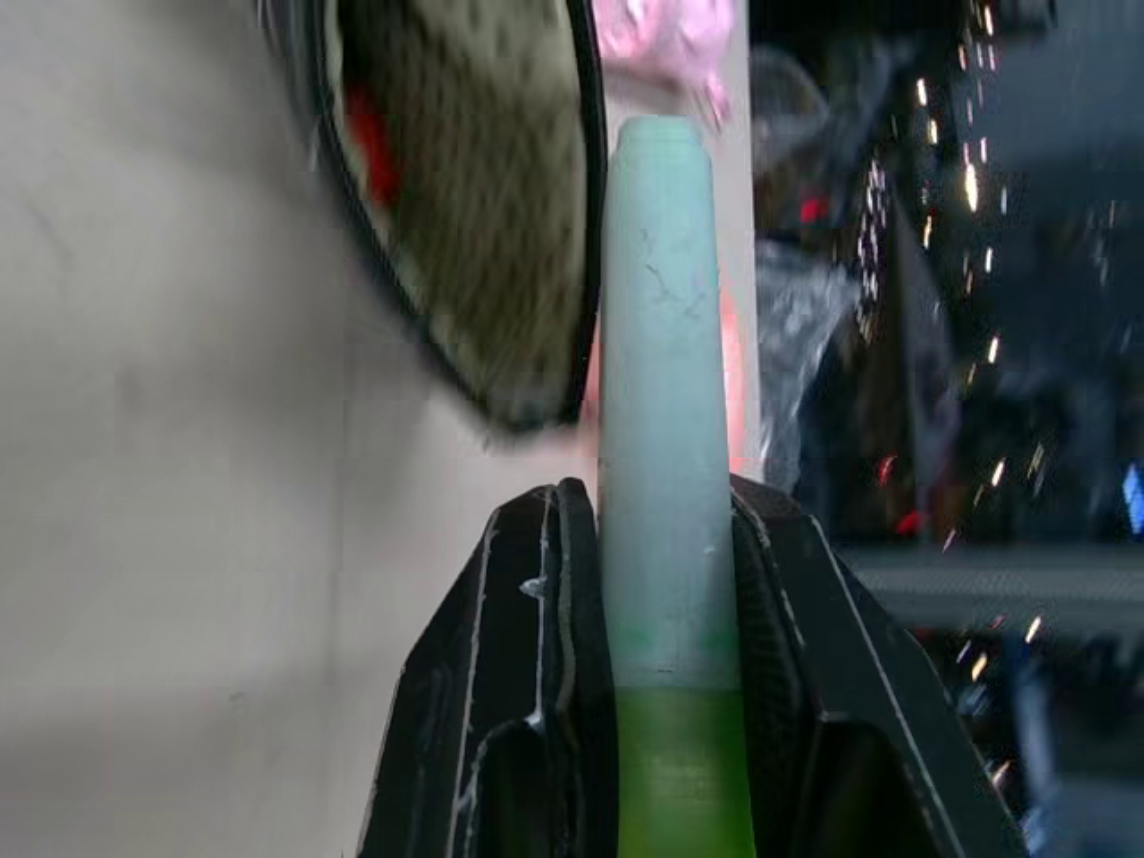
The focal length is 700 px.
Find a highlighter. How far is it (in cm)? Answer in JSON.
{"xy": [662, 376], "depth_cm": 8.4}
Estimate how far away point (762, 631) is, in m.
0.065
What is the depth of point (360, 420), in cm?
23.2
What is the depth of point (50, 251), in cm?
15.8
